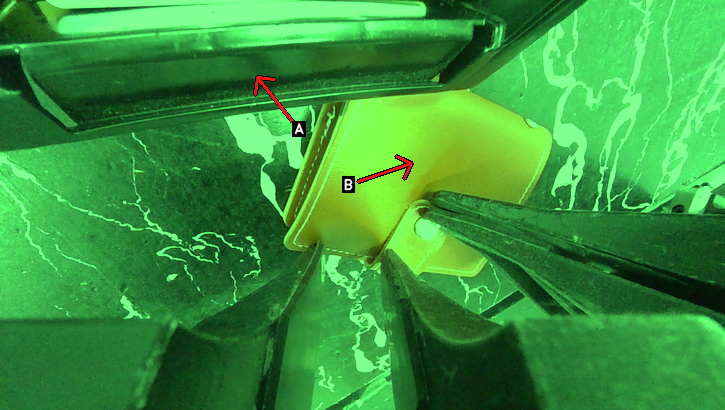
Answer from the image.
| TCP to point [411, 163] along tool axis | 18 mm |
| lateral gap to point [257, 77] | Left: 20 mm |
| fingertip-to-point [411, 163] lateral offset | Right: 23 mm |
